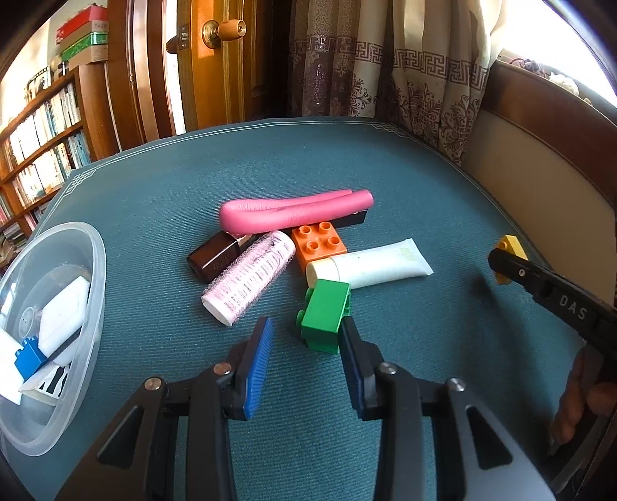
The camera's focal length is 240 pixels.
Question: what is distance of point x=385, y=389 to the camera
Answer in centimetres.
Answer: 7 centimetres.

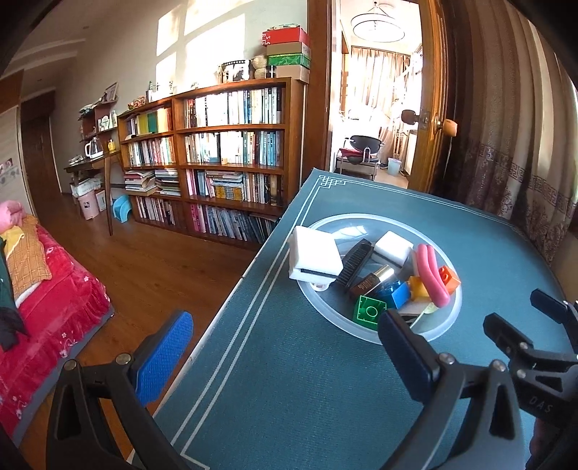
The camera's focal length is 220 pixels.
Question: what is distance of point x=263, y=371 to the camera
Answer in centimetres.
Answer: 18 centimetres.

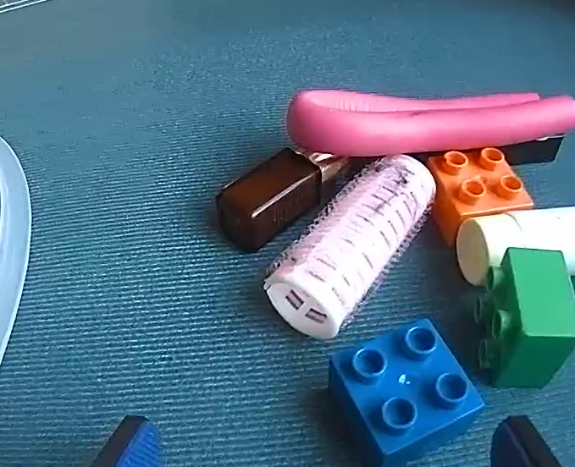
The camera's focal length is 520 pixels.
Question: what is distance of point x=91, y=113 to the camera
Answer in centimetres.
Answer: 25 centimetres.

